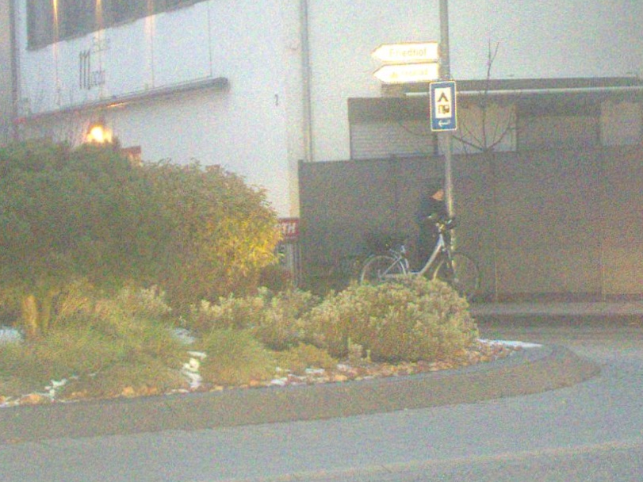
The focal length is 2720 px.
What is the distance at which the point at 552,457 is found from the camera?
42.7 ft

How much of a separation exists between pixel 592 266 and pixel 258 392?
19.6 m

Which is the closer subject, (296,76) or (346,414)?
(346,414)

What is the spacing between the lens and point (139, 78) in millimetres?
45862

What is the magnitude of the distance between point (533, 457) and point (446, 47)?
75.5 feet

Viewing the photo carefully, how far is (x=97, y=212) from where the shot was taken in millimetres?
15172

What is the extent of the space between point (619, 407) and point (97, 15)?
111 ft

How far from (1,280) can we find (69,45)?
115ft

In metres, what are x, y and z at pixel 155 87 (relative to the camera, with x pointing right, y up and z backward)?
(-2.76, 2.54, -45.03)

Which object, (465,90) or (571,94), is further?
(571,94)

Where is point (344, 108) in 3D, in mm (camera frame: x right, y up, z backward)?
(319, 1860, -38353)

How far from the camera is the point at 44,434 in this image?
44.9ft

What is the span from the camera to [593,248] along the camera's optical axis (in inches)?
1361

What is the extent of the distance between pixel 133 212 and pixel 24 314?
343 centimetres

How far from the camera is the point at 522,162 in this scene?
3545cm

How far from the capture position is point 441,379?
54.6 feet

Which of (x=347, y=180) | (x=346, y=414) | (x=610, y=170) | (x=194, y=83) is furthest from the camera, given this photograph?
(x=194, y=83)

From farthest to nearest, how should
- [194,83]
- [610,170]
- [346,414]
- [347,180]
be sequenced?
[194,83]
[347,180]
[610,170]
[346,414]

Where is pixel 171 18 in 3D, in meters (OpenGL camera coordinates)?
(-2.43, 3.59, -44.02)

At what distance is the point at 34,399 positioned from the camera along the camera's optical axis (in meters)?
14.5

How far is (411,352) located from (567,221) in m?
17.4

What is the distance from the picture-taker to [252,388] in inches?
611

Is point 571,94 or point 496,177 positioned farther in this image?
point 571,94
